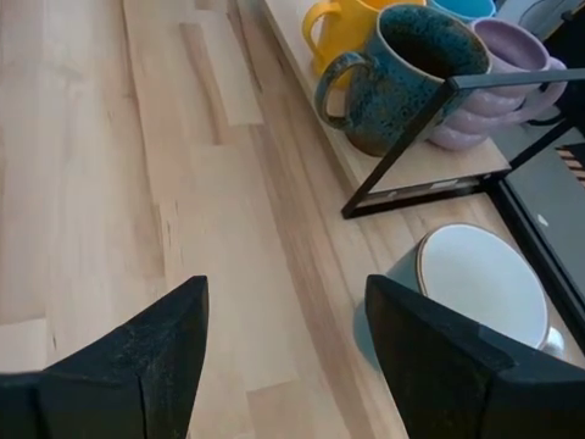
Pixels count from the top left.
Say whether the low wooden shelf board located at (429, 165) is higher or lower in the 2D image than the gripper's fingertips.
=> higher
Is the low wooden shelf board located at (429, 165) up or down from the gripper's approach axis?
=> down
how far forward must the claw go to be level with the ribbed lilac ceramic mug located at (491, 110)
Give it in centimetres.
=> 28.8
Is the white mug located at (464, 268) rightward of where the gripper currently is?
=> yep
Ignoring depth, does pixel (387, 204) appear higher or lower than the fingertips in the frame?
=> higher
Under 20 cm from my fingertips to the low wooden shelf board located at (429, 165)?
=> nope
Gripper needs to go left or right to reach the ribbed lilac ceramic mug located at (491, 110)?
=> right
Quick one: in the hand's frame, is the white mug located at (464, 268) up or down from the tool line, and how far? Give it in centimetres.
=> down by 6.6
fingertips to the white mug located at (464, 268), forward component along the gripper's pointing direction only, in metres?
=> 0.140
